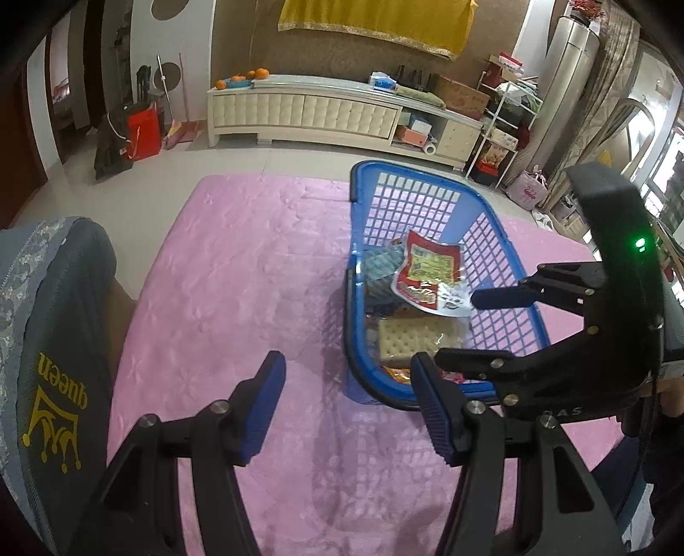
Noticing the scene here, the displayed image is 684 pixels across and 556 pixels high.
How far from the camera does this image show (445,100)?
1255 mm

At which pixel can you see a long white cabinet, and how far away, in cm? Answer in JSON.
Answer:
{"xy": [325, 111], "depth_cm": 125.4}

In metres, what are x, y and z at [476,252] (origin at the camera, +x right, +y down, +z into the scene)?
(0.161, -0.044, 0.295)

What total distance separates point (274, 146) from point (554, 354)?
165.1 centimetres

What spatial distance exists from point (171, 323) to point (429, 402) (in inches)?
11.10

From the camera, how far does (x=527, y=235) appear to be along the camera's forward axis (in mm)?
519

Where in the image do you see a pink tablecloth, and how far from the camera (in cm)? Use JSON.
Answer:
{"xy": [240, 300], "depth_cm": 28.7}

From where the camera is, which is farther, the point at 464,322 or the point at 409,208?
the point at 409,208

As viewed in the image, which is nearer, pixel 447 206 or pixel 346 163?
pixel 447 206

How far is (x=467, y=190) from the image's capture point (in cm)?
29.9

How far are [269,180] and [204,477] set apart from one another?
47.3 centimetres

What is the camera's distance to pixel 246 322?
0.27m

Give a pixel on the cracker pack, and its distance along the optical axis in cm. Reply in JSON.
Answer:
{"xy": [415, 342], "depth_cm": 23.5}

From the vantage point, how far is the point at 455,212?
0.32 m

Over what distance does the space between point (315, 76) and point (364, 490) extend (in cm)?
188.0

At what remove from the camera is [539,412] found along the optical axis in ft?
0.28

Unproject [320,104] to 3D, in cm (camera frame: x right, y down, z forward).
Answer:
(-14.8, -102.7, 120.6)

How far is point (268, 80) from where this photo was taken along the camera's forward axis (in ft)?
3.51

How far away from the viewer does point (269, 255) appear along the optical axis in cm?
33.3

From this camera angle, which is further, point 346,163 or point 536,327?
point 346,163
